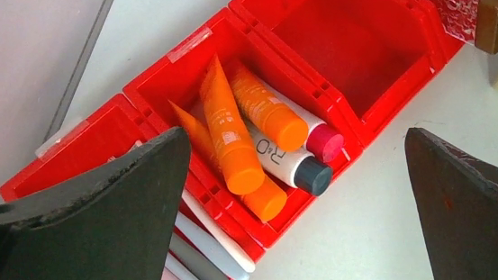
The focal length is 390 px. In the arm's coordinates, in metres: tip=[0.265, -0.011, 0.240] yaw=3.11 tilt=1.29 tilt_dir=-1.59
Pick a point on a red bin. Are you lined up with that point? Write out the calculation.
Red bin: at (348, 34)
Spot straight below the gripper: (311, 206)
Error right in the image ≈ 0.043 m
Error up in the image ≈ 0.187 m
Image right, in the arm's axes = (cos(yaw), sin(yaw)) = (cos(3.11), sin(3.11)) = (-1.000, 0.032)
Image up, in the arm's axes = (-sin(yaw), cos(yaw)) = (-0.032, -1.000)
Move = error right × image right + error up × image up = 0.043 × (-1.000, 0.032) + 0.187 × (-0.032, -1.000) = (-0.049, -0.186) m
New position = tip + move = (0.265, -0.011) + (-0.049, -0.186) = (0.216, -0.197) m
Length of the move = √((-0.049)² + (-0.186)²) = 0.192 m
Lined up (within 0.02 m)? 0.192 ≥ 0.02, so no
